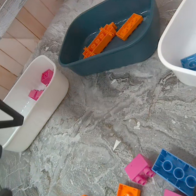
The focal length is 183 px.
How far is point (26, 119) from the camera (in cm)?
42.4
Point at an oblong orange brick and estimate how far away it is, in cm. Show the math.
Pixel: (129, 26)
Edges: (119, 38), (139, 15)
Size in pixels = sqrt((139 - 119)**2 + (38 - 15)**2) = 30 px
Real size ~ 6.8 cm
Distance from the camera = focal length * real size / size in pixels = 183 * 6.8 / 30 = 41.5 cm
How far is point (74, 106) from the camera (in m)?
0.442
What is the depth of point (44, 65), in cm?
54.5
